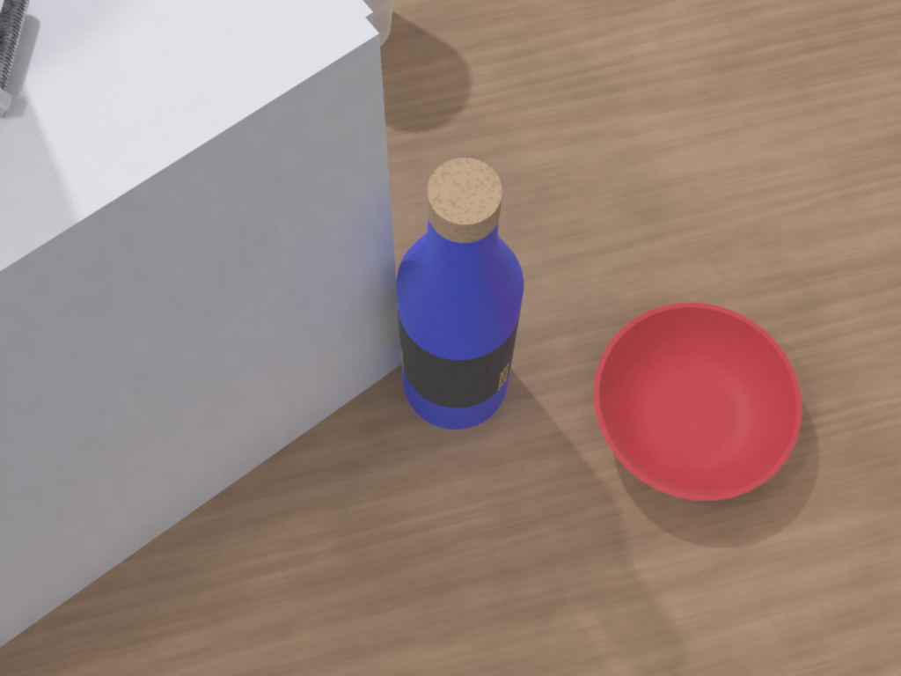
**Question:** What is the distance between the camera and the bottle at (458, 301), in mm? Return JSON.
**Answer:** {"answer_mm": 555}

**Question:** Based on this photo, what's the distance between the bowl at (698, 401) and the bottle at (458, 301), in mm? Return JSON.
**Answer:** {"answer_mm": 212}

**Question:** How far does the camera sit from the bowl at (698, 401), in mm? Return JSON.
**Answer:** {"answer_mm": 709}

**Question:** How far apart, point to point, are the spot at pixel (604, 170) and the spot at pixel (345, 355), in mm? Return JSON.
**Answer:** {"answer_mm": 221}

**Question:** How far does the spot at pixel (134, 548) sit from the spot at pixel (72, 144), in mm? Return JSON.
**Answer:** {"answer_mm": 328}

**Question:** Am I right that the spot at pixel (861, 72) is closer to the camera than the spot at pixel (72, 144), or not? Return JSON.
**Answer:** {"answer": false}

